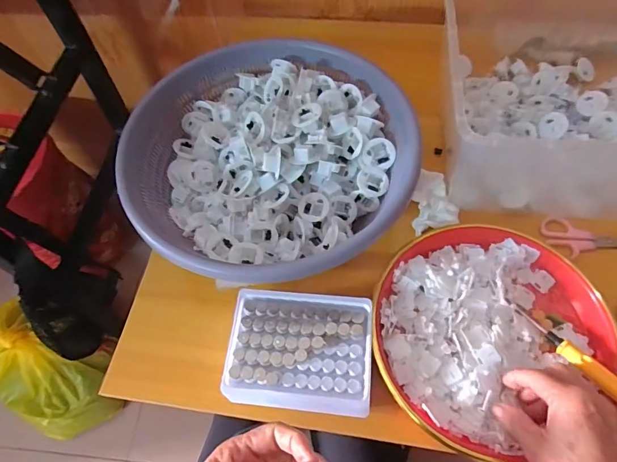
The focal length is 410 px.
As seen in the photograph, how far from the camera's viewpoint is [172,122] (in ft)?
1.542

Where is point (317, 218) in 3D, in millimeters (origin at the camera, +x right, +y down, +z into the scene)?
(9, -13, 435)

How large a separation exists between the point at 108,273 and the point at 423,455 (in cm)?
72.5

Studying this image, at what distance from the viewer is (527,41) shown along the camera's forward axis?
602mm

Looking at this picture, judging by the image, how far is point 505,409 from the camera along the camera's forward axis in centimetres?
34.6

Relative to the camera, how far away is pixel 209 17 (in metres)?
0.744

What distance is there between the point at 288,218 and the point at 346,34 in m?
0.429

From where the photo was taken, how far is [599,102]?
1.670ft

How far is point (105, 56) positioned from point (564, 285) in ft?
2.903

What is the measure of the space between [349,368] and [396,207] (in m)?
0.150

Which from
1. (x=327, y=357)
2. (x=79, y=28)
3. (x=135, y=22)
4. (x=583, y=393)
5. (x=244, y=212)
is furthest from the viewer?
(x=135, y=22)

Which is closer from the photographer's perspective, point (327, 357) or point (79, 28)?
point (327, 357)

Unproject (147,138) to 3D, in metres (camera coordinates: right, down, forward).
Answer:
(-0.174, -0.100, 0.448)

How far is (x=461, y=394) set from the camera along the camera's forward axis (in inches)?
14.44

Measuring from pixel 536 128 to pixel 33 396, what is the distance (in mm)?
983

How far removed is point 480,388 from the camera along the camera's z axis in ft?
1.195

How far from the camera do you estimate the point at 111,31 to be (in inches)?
30.21

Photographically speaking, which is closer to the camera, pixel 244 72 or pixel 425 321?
pixel 425 321

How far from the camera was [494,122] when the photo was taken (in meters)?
0.507

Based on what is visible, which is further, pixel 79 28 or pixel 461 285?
pixel 79 28

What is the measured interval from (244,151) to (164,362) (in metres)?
0.255

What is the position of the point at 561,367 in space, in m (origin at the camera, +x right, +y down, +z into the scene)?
(0.208, 0.113, 0.342)

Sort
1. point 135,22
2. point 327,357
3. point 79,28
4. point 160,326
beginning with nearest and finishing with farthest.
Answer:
point 327,357 → point 160,326 → point 79,28 → point 135,22
